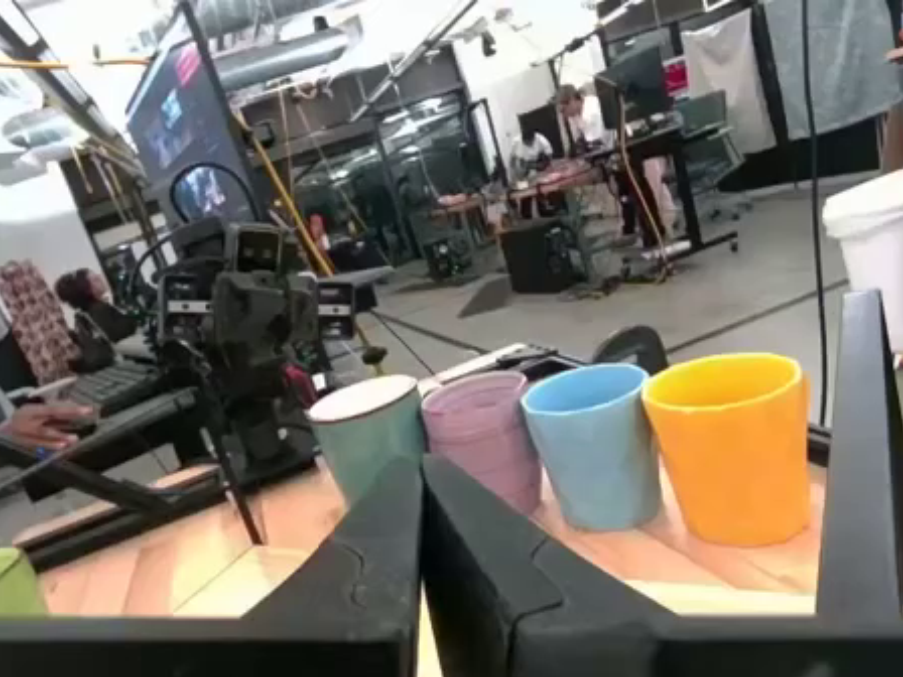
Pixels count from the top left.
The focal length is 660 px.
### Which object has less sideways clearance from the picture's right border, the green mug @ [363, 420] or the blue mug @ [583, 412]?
the blue mug

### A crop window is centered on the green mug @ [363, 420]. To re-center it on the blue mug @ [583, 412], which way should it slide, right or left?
right

